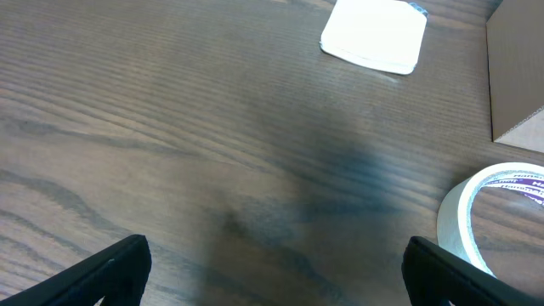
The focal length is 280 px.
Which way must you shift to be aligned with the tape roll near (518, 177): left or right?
right
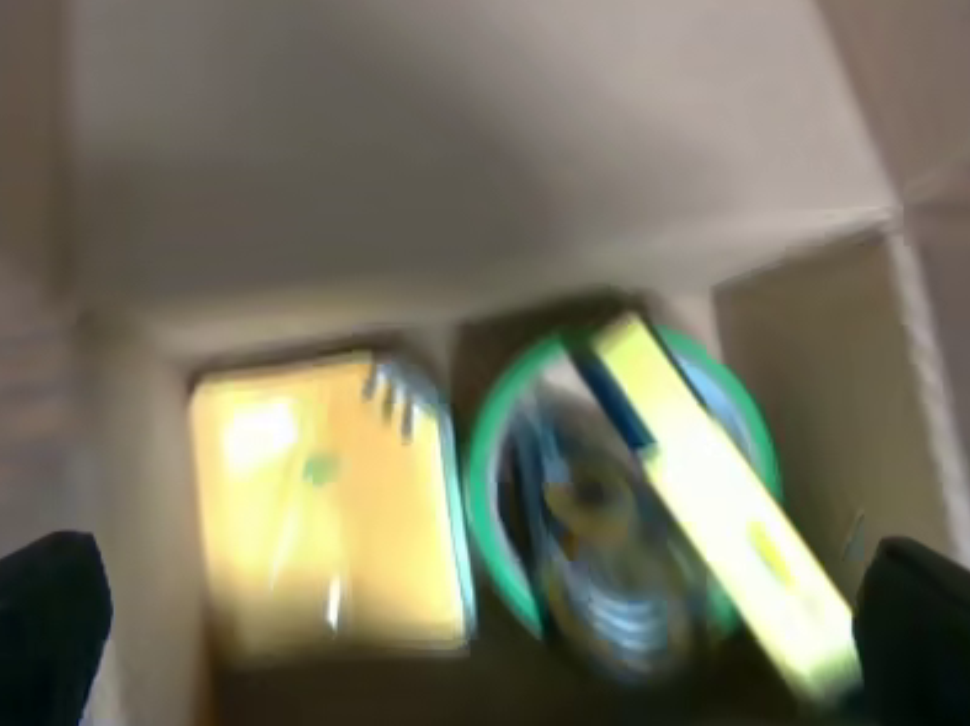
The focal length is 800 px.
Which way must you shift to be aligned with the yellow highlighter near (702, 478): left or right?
right
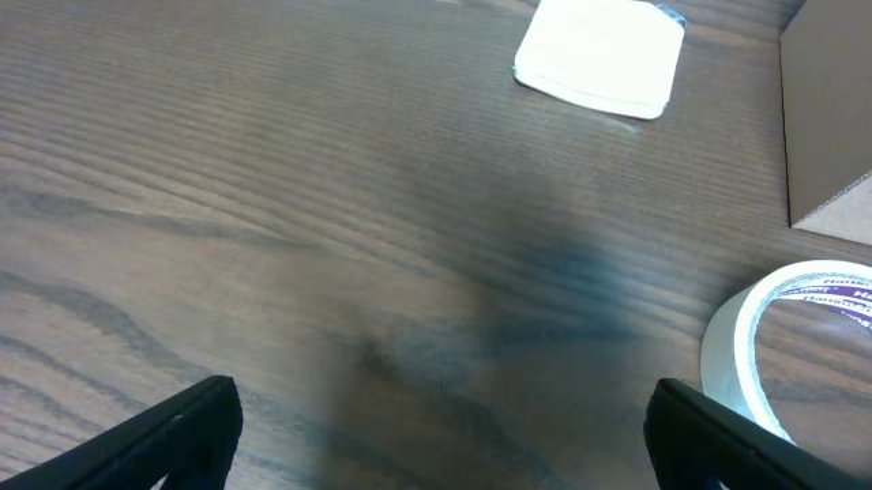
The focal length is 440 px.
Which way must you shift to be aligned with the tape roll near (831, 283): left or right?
right
